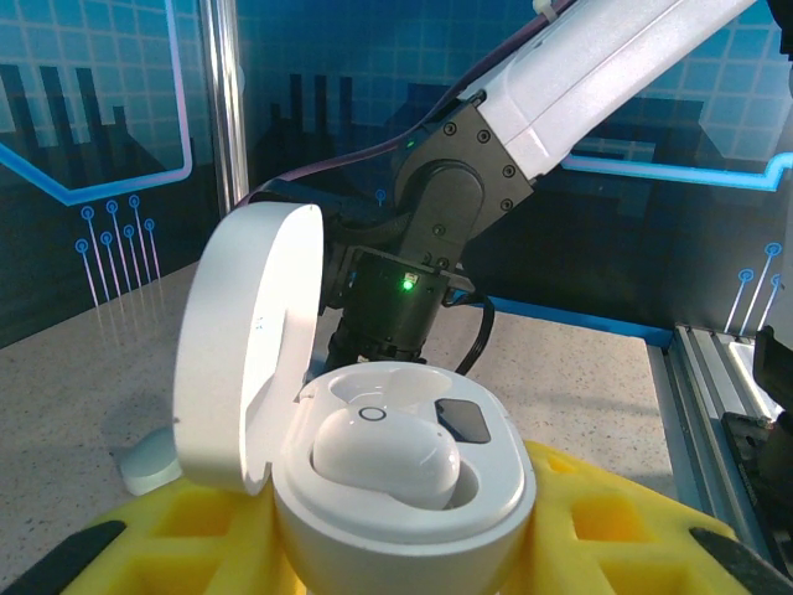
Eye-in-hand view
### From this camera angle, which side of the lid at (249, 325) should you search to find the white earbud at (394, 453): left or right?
Right

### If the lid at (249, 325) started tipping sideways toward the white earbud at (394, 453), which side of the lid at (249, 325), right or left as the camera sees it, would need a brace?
Right

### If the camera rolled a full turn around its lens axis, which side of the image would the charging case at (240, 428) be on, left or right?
Left

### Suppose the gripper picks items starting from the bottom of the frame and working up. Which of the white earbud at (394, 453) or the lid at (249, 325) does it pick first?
The white earbud

